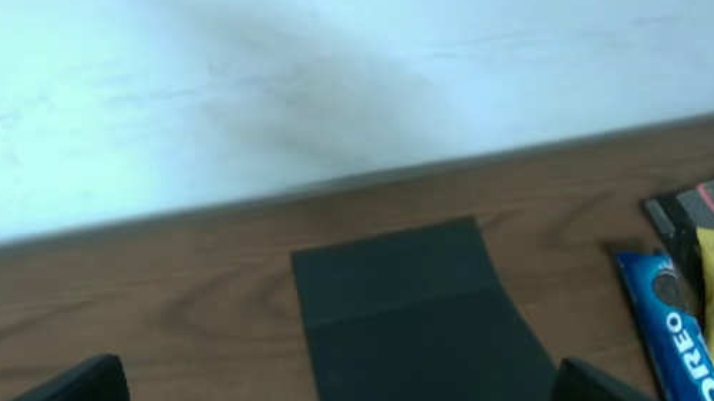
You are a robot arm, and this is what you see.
Question: If I'm looking through this camera, how far away is the pale wall at 302,76? Use centimeters.
Answer: 39.4 cm

Question: Please report the distance between the lens and pixel 536,71. Use centimeters.
Answer: 46.4 cm

Question: In terms of distance to the camera, which is greater: pixel 71,50 or pixel 461,229?
Answer: Pixel 461,229

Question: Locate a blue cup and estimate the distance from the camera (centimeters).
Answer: The camera can't see the blue cup from here.

